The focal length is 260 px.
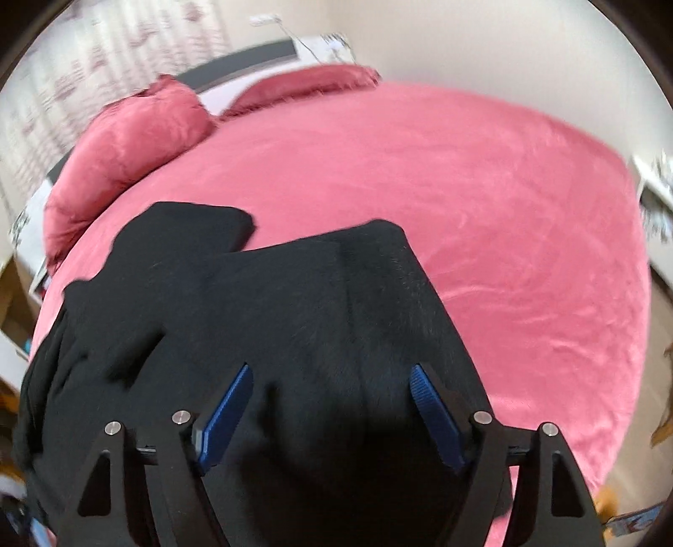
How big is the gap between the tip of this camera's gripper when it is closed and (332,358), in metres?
0.012

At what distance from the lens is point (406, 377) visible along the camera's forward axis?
0.133 m

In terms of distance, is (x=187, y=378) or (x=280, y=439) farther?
(x=187, y=378)

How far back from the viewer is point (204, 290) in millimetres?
191

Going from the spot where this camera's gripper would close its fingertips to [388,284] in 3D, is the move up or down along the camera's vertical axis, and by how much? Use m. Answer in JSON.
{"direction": "up", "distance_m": 0.043}

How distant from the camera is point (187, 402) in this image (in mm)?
152

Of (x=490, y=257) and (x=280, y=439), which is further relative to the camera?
(x=490, y=257)

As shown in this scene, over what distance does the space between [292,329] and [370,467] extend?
9.3cm

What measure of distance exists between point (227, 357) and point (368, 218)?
0.629 ft

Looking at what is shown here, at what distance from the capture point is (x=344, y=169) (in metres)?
0.338

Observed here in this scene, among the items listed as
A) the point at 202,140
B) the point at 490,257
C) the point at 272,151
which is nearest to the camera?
the point at 490,257

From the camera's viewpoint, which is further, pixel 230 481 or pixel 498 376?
pixel 498 376

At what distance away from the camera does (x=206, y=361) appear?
162 millimetres

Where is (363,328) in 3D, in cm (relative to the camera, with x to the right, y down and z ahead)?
(1.8, 2.1, 15.2)

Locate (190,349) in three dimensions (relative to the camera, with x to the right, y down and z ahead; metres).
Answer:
(-0.106, 0.041, 0.170)

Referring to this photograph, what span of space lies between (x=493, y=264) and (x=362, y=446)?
188 millimetres

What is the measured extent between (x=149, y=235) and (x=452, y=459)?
36.1cm

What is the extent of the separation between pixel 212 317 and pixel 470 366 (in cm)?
17.7

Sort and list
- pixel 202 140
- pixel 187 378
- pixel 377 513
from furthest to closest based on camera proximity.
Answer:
pixel 202 140 > pixel 187 378 > pixel 377 513

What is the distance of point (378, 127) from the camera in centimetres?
43.7

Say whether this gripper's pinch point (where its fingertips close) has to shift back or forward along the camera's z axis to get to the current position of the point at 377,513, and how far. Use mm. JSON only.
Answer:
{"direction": "back", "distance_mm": 34}

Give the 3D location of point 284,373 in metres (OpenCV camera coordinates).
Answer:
(-0.028, 0.046, 0.144)

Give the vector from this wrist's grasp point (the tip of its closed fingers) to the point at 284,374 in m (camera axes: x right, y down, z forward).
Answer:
(-0.029, 0.010, 0.014)

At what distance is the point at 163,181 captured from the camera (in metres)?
0.554

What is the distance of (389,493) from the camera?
0.329 ft

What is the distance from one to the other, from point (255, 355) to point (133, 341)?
12.7 cm

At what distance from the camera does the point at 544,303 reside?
0.169 meters
